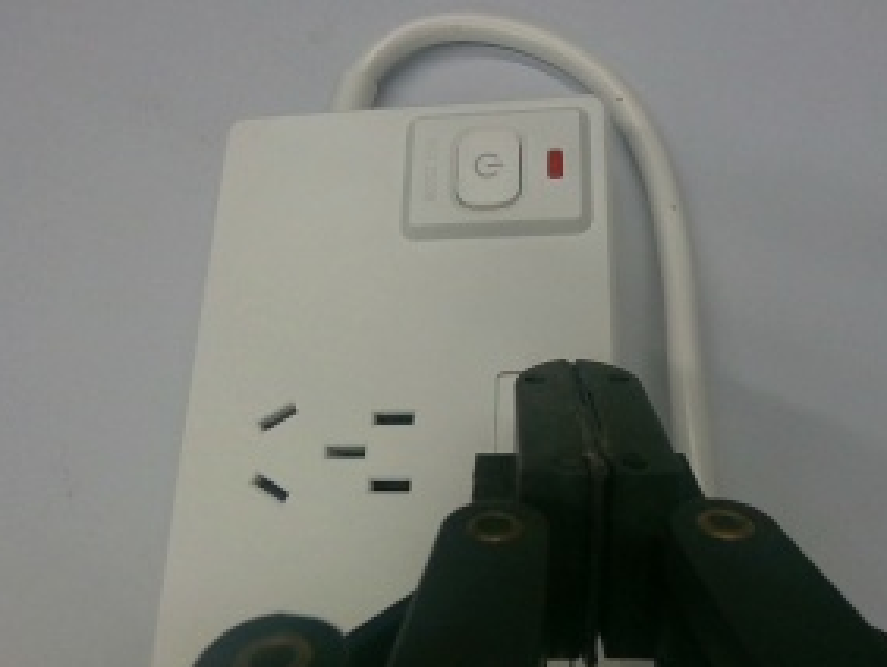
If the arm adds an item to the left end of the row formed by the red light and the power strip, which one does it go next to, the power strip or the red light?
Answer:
The power strip
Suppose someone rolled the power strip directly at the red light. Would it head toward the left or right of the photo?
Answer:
Right
